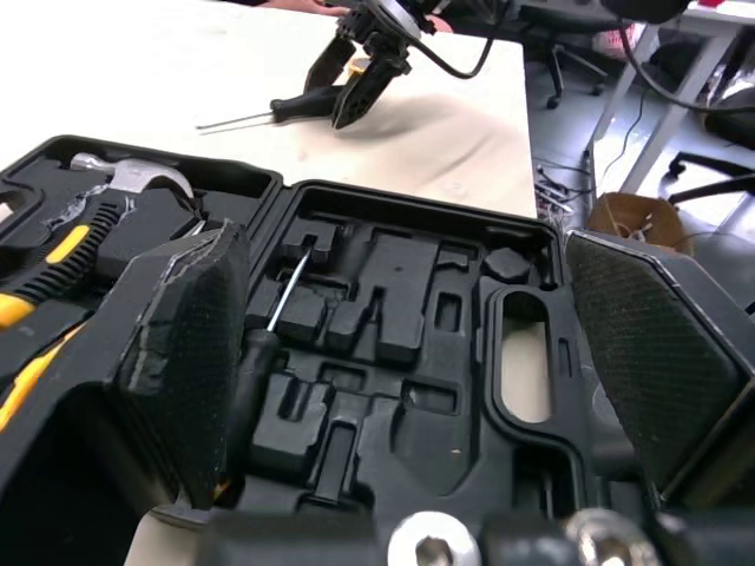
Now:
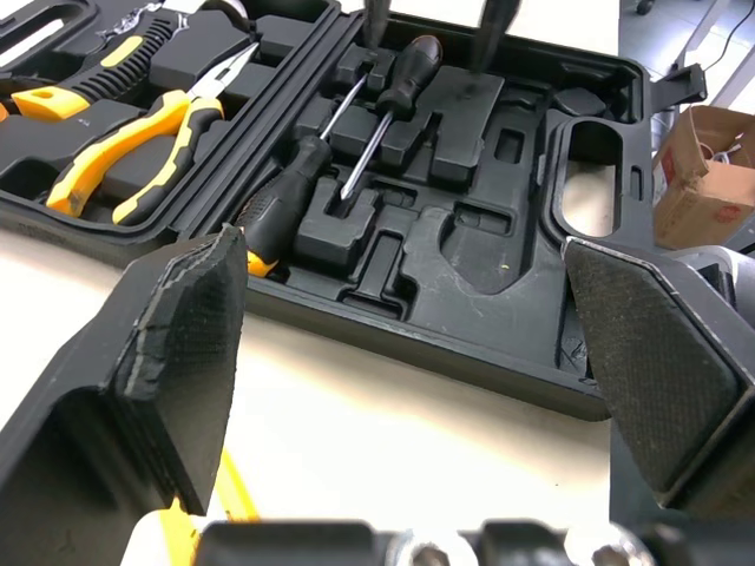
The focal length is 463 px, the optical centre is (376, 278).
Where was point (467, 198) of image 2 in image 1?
[414, 375]
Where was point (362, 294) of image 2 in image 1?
[319, 498]
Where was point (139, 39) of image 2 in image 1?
[86, 228]
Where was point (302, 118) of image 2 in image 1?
[250, 305]
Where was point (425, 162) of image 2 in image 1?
[371, 339]
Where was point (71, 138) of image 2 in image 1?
[13, 353]
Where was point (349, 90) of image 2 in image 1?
[295, 266]
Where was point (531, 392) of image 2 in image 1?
out of view
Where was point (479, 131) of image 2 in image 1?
[419, 306]
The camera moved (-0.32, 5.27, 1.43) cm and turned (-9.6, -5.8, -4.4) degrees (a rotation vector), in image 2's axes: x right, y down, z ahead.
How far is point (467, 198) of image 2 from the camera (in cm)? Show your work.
Same point in image 1: (414, 375)
Lens distortion: small
Without the rotation = (414, 375) rotated by (9.6, 5.8, 4.4) degrees = (456, 301)
Shift in y = 301 - 198 = 103 px
Pixels from centre = 301 - 278 = 23 px
Depth = (focal length × move down - pixels from centre × move ahead) / shift = (463 × 5.27 - 23 × 1.43) / 103 = (2440.01 - 32.89) / 103 = 2407.12 / 103 = 23.4 cm
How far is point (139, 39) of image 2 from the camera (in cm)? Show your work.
Same point in image 1: (86, 228)
Lens distortion: small
Without the rotation = (86, 228) rotated by (9.6, 5.8, 4.4) degrees = (146, 132)
Shift in y = 132 - 39 = 93 px
Pixels from centre = 132 - 278 = -146 px
Depth = (focal length × move down - pixels from centre × move ahead) / shift = (463 × 5.27 - (-146) × 1.43) / 93 = (2440.01 - (-208.78)) / 93 = 2648.79 / 93 = 28.5 cm
